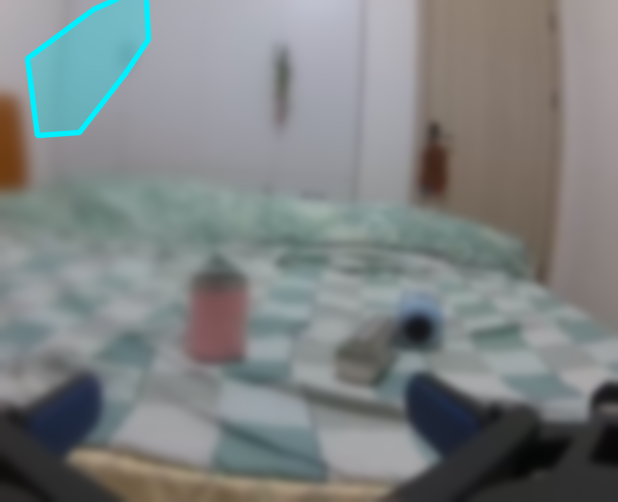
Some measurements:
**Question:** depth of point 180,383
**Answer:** It's about 0.509 meters away.

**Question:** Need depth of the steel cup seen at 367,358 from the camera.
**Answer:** I'd say 0.572 meters.

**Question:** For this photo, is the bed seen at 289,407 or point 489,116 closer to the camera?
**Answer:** The bed seen at 289,407 is closest.

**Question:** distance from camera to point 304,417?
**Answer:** Depth: 0.481 meters.

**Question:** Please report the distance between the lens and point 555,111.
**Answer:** Somewhere near 2.391 meters.

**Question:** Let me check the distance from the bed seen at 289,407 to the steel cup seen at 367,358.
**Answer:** Approximately 0.125 meters.

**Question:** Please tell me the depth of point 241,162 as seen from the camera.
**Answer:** I'd estimate 2.424 meters.

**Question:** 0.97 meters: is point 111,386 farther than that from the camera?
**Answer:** no

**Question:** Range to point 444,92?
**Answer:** I'd say 2.376 meters.

